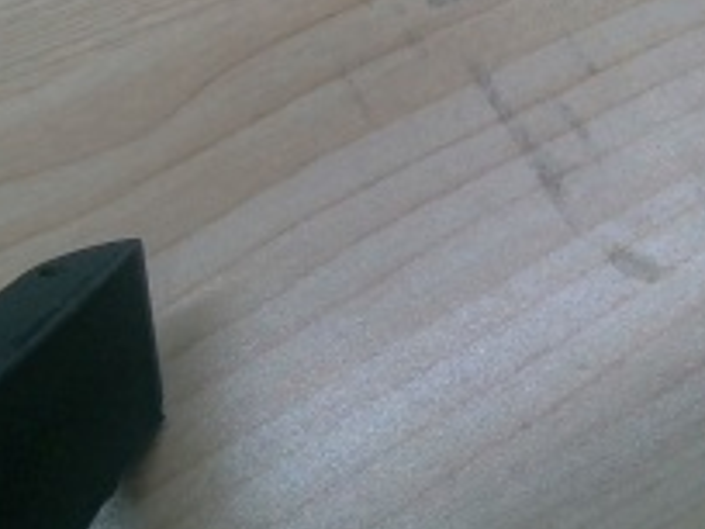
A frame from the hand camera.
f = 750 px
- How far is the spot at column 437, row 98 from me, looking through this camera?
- Roughly 11.7 cm.
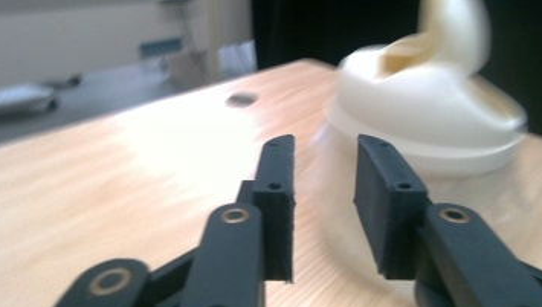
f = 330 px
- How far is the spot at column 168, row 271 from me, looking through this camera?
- Roughly 6.6 cm.
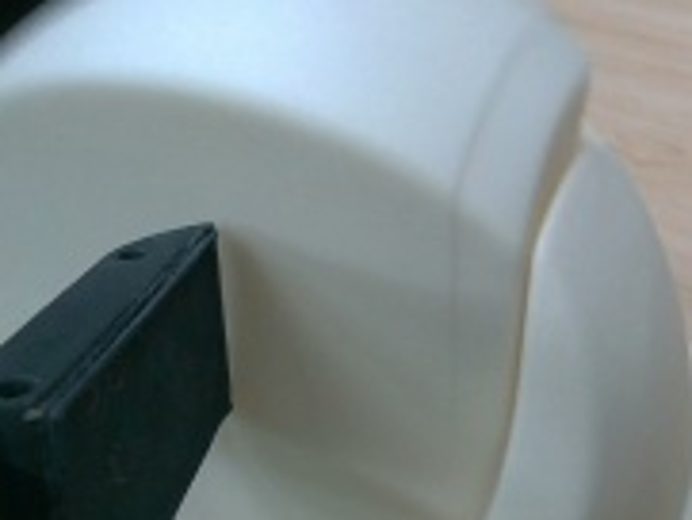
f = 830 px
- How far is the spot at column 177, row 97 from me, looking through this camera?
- Roughly 10.5 cm.
